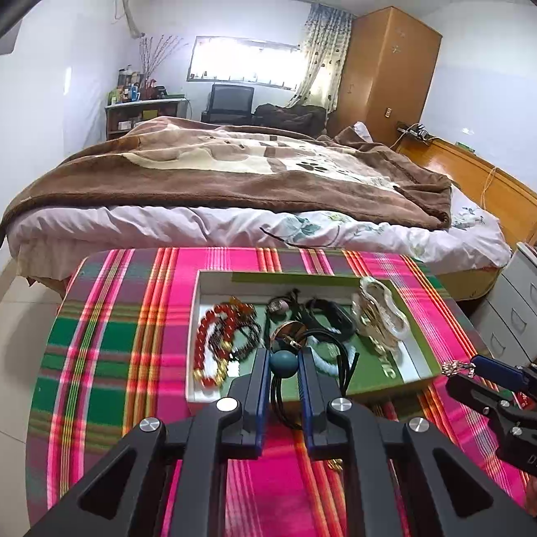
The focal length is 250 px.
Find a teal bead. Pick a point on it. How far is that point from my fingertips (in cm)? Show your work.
Where the fingertips would meet: pixel (285, 355), depth ≈ 13.1 cm
Teal bead: pixel (282, 360), depth ≈ 11.0 cm
Ahead = object depth − fingertip depth = 11.0 − 13.1 = -2.1 cm
Right of the fingertips ≈ -0.1 cm
Down from the fingertips ≈ -0.3 cm
Straight-line distance = √(ahead² + right² + down²) = √((-2.1)² + (-0.1)² + (-0.3)²) = 2.1 cm
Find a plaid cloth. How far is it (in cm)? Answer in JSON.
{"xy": [112, 368], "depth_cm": 18.7}
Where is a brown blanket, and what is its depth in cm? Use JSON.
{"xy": [169, 161], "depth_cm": 67.5}
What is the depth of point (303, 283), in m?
0.294
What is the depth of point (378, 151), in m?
1.460
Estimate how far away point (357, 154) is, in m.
1.472
